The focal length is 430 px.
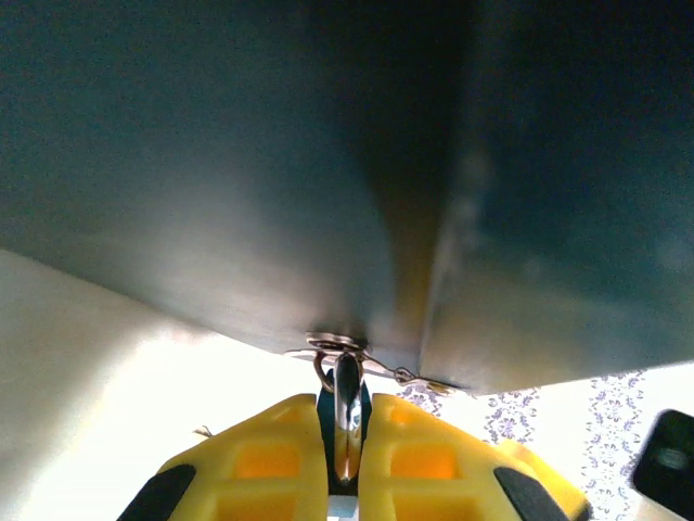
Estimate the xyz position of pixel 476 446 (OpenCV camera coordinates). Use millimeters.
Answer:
(23, 30, 70)

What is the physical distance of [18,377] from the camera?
70 mm

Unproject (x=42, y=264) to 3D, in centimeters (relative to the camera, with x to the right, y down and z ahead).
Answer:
(-5.0, 0.0, 7.2)

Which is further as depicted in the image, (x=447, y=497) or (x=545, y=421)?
(x=545, y=421)

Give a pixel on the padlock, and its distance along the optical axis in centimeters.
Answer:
[347, 408], 7.5 centimeters

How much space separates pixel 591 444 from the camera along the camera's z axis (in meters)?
0.589

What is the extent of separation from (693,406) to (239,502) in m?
0.741

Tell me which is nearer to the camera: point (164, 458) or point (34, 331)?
point (34, 331)

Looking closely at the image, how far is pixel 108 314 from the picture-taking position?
0.088m

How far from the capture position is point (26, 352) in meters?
0.071

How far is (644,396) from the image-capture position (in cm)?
59.3

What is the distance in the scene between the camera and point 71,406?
0.271ft

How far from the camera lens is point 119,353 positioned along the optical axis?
0.093m

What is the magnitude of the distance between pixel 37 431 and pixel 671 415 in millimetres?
232

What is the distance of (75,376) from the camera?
0.082m

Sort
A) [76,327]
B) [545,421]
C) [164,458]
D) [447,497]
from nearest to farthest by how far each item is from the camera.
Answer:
[447,497]
[76,327]
[164,458]
[545,421]

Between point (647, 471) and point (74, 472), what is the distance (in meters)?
0.216
